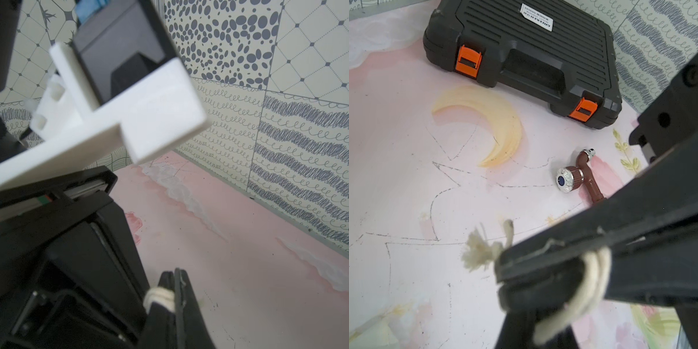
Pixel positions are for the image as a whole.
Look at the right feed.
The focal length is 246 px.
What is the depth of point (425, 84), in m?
0.409
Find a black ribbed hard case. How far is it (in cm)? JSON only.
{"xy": [524, 43], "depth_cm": 43.9}
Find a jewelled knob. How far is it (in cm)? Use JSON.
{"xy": [573, 180], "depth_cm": 39.4}
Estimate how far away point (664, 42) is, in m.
0.578
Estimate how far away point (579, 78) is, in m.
0.456
